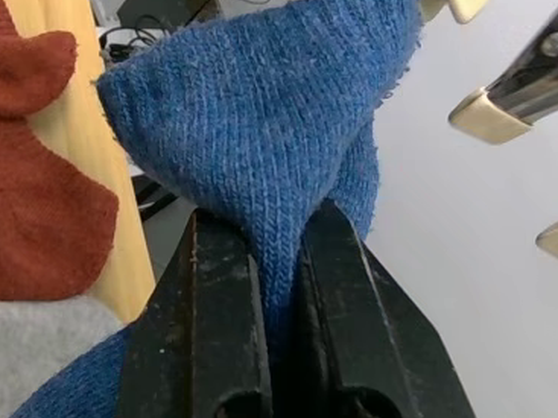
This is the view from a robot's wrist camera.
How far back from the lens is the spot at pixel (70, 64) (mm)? 291 millimetres
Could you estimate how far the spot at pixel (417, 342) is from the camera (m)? 0.069 metres
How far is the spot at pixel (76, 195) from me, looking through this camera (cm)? 27.6 centimetres
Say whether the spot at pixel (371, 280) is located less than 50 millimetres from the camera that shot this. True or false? false
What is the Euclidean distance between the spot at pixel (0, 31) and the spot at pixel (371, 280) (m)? 0.278 metres
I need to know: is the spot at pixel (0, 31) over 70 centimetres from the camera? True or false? false
